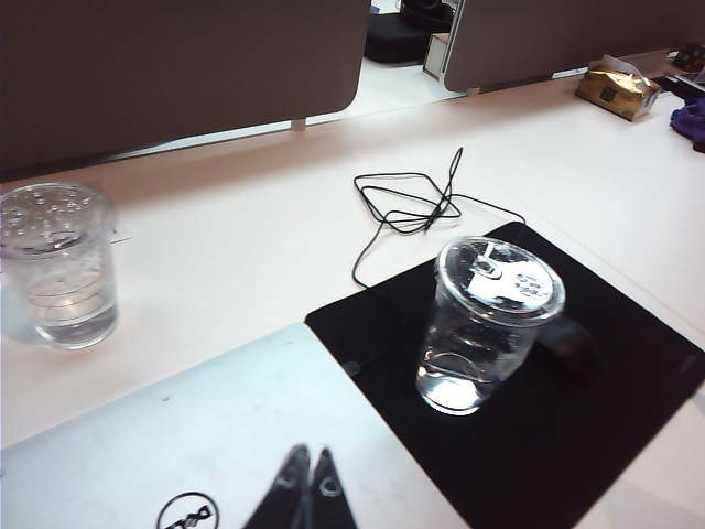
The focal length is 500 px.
1. How far is the cup seen at (57,226) laterally from where the fingertips are in inches? Answer in JSON. Positive means right.
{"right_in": -8.8}
2. How far is it, along the gripper's heading, from the fingertips to the cup seen at (57,226) in inches? Answer in JSON.
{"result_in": 11.0}
